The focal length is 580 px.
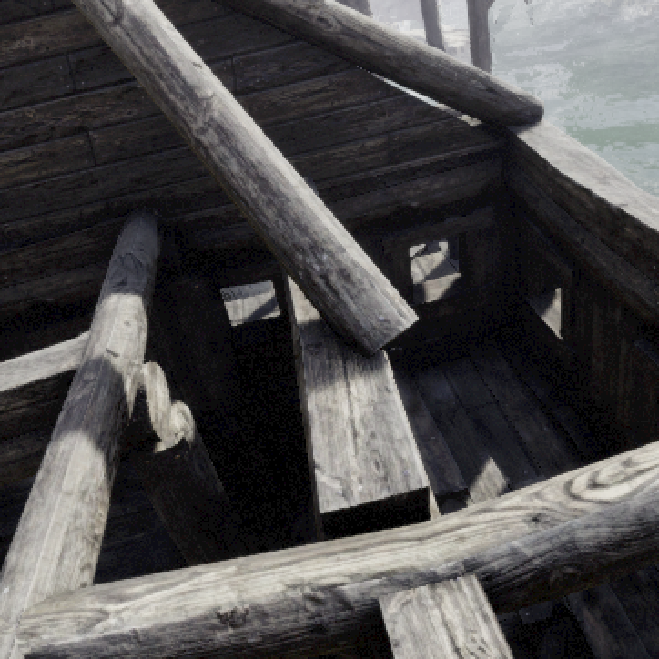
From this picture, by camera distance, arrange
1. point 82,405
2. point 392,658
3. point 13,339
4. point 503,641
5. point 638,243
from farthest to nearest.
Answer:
point 13,339
point 638,243
point 82,405
point 392,658
point 503,641

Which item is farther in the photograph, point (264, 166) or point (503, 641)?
point (264, 166)

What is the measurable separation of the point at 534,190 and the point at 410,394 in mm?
3042

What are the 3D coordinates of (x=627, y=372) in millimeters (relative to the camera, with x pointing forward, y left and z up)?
(5296, -2607, -344)

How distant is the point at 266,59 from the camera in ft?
17.3

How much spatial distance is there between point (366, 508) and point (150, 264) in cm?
328

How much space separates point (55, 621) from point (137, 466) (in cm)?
210

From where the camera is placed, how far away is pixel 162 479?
14.8ft

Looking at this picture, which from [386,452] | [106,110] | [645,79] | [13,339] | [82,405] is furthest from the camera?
[645,79]

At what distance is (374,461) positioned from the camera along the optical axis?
9.42ft

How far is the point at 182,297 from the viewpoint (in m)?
6.48

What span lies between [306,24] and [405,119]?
1.39 meters

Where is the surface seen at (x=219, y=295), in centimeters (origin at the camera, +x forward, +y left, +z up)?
(720, 138, 45)

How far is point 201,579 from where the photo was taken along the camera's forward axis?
8.20 ft

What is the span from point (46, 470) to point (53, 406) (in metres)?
0.98

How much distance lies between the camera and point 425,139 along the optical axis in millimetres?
5944

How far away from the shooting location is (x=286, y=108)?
5559 mm

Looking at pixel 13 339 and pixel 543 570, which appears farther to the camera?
pixel 13 339

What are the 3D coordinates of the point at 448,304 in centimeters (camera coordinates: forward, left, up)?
(752, -151, 35)

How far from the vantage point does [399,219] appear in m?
6.63

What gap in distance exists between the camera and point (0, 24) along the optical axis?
479 cm

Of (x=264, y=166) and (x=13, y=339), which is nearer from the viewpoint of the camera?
(x=264, y=166)

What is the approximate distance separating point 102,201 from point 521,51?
1080 inches
